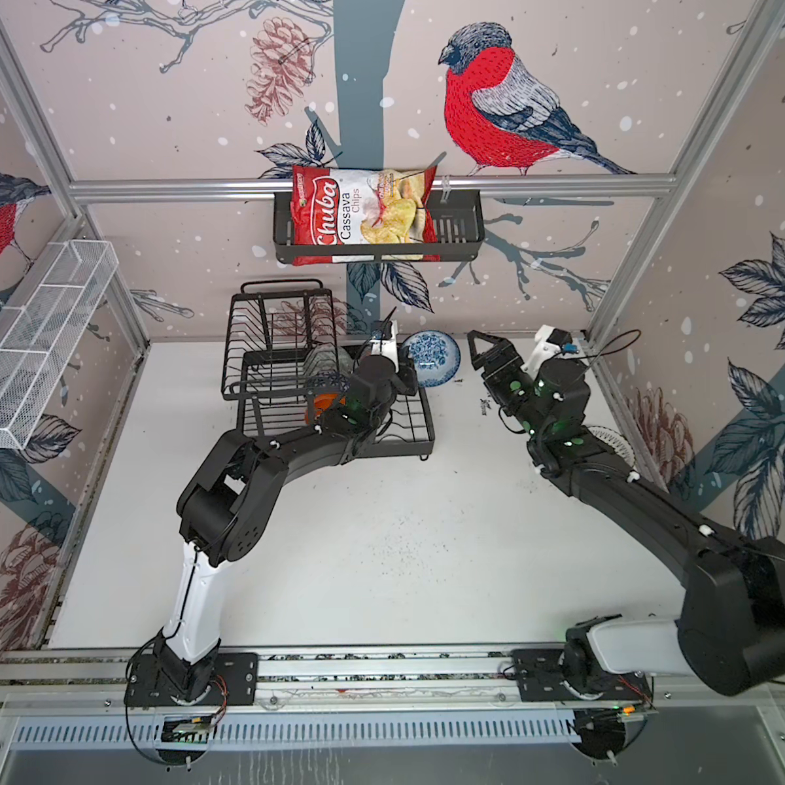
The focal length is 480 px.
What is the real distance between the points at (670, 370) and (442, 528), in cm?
68.4
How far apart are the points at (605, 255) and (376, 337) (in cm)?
67.9
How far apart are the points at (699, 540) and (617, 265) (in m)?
0.850
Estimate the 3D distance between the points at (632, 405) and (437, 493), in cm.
56.3
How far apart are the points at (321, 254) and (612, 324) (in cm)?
80.5
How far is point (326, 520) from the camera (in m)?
0.915
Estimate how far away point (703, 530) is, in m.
0.472
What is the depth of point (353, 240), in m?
0.911
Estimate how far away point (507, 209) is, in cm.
102.9
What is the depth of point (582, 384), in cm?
61.9
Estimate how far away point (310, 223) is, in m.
0.914
